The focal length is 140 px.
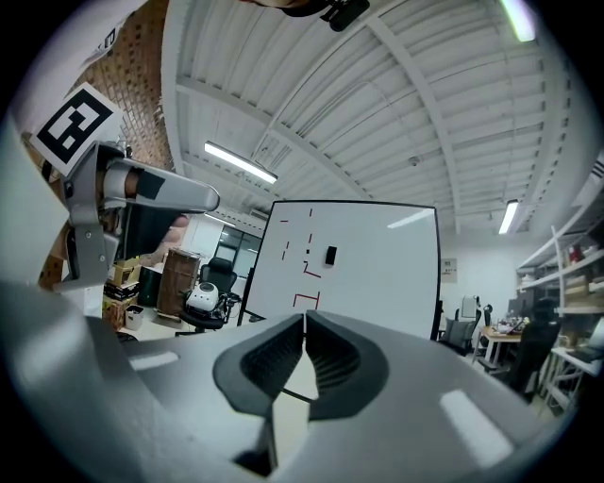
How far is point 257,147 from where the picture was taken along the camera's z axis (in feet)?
5.80

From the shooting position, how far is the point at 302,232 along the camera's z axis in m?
0.98

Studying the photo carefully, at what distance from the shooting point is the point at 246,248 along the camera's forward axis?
169.83 inches

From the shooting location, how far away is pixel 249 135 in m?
1.79

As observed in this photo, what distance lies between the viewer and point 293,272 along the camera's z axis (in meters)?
0.91

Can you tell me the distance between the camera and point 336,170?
6.918ft

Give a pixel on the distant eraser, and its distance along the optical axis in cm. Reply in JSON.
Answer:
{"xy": [330, 254], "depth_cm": 86.5}

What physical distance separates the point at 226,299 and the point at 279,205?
135.3 cm

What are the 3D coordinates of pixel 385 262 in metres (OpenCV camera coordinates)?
(0.469, 0.126, 0.742)

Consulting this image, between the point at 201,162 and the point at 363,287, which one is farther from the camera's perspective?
the point at 201,162

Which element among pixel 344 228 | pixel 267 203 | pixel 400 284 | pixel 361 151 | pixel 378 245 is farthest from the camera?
pixel 267 203

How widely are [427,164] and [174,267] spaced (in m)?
3.86

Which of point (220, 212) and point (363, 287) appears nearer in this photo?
point (363, 287)

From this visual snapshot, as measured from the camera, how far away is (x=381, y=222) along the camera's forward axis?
82.1cm

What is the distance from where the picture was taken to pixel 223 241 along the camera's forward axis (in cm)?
403.9

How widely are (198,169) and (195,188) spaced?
386.1cm

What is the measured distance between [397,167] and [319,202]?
5.767 ft

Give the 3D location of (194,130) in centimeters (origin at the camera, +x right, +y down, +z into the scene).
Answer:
(-183.1, -186.1, 168.1)
